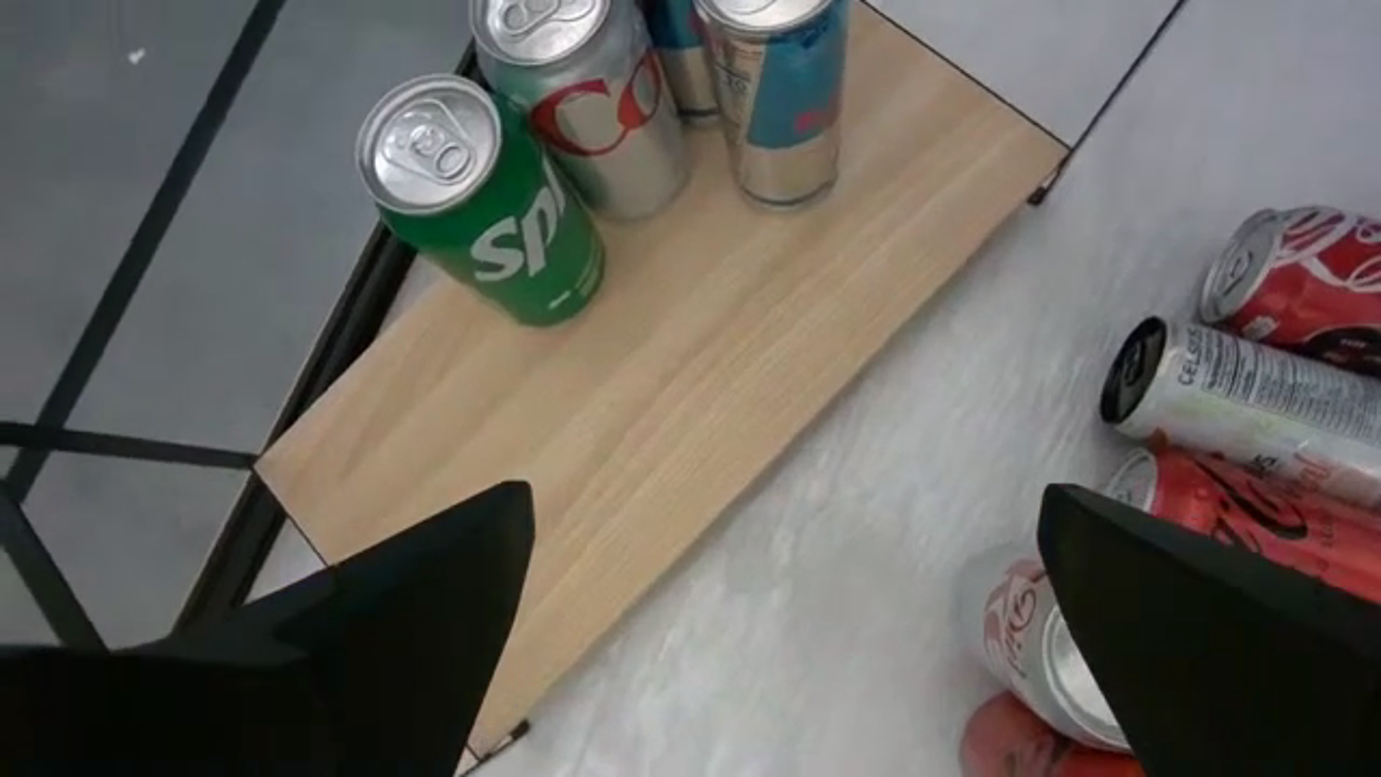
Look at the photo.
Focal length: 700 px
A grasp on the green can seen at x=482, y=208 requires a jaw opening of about 5.8cm.
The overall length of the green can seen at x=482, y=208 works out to 12.1cm.
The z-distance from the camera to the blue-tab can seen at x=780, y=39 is 22.3cm.
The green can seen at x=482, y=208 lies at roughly 24.4cm from the camera.
